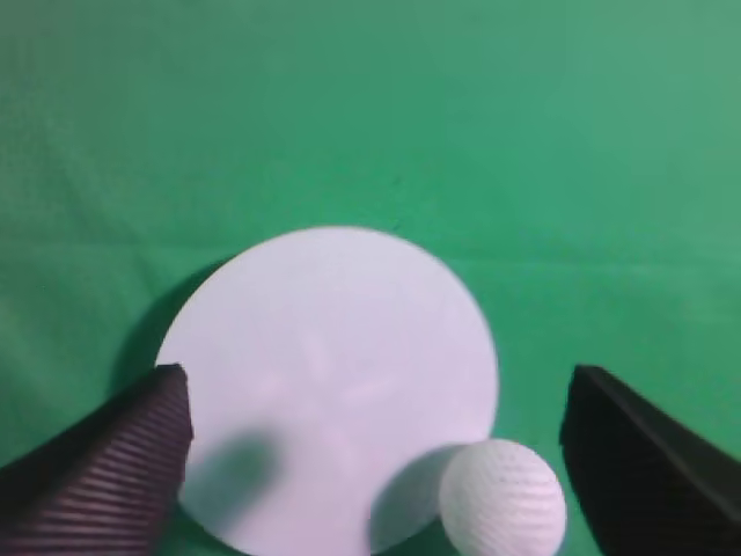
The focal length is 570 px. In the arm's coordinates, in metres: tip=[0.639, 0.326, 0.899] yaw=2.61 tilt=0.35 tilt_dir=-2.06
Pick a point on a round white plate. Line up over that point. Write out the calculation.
Round white plate: at (330, 382)
Where the gripper would land: (382, 346)
Offset right in the picture ≈ -0.018 m
Offset up in the picture ≈ -0.013 m
Picture right, in the arm's axes = (cos(yaw), sin(yaw)) = (cos(2.61), sin(2.61)) = (-0.862, 0.507)
Picture up, in the arm's axes = (-sin(yaw), cos(yaw)) = (-0.507, -0.862)
Move = offset right × picture right + offset up × picture up = -0.018 × (-0.862, 0.507) + (-0.013) × (-0.507, -0.862) = (0.022, 0.002) m
New position = tip + move = (0.639, 0.326) + (0.022, 0.002) = (0.661, 0.328) m
Length of the move = √(0.022² + 0.002²) = 0.022 m
Lined up before moving (within 0.02 m)? 0.022 ≥ 0.02, so no
